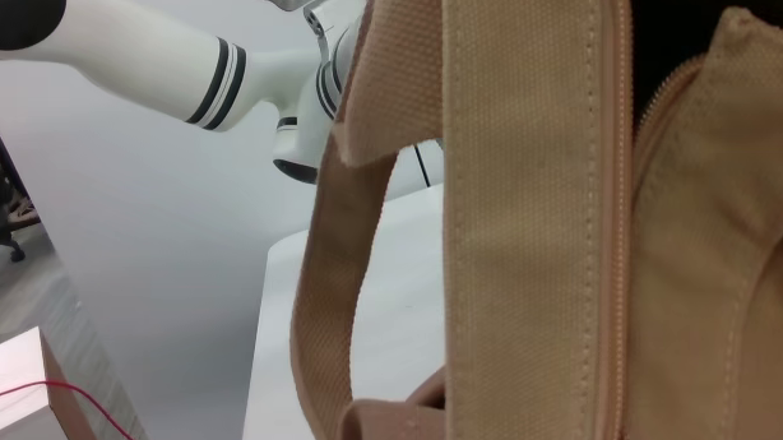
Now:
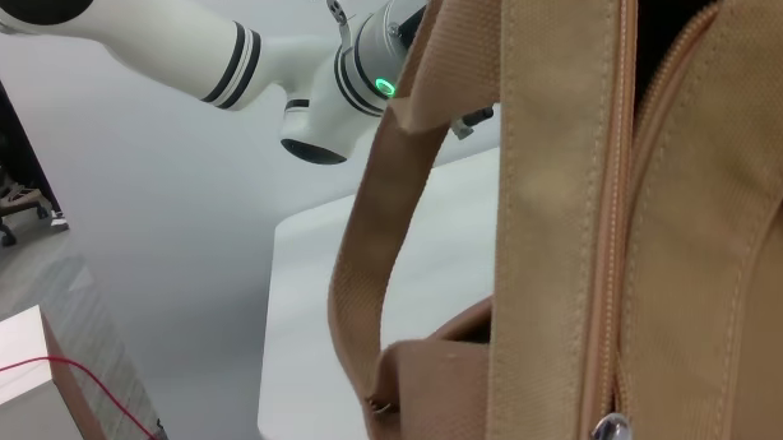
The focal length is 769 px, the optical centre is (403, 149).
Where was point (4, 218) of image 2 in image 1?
[13, 233]
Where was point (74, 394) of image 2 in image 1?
[73, 418]
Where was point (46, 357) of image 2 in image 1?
[44, 382]
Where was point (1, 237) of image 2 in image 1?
[10, 253]
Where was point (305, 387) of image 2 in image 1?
[289, 424]
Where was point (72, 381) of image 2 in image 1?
[73, 405]
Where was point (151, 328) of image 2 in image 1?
[142, 354]
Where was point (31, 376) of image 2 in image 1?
[28, 402]
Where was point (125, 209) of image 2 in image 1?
[114, 233]
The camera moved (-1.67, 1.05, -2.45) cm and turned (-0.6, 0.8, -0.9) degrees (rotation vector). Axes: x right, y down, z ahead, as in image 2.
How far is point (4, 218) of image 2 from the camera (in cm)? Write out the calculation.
Match in image 1: (13, 233)
Lens distortion: small
Corrected for the turn = (13, 233) rotated by (0.6, -0.8, 0.9) degrees = (-1, 219)
Disparity in x = -1 - 4 = -5 px, too small to triangulate
Depth ≈ 487.8 cm
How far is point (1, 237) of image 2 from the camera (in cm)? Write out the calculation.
Match in image 1: (10, 253)
Lens distortion: small
Corrected for the turn = (10, 253) rotated by (0.6, -0.8, 0.9) degrees = (-5, 239)
Disparity in x = -5 - 1 = -6 px, too small to triangulate
Depth ≈ 440.3 cm
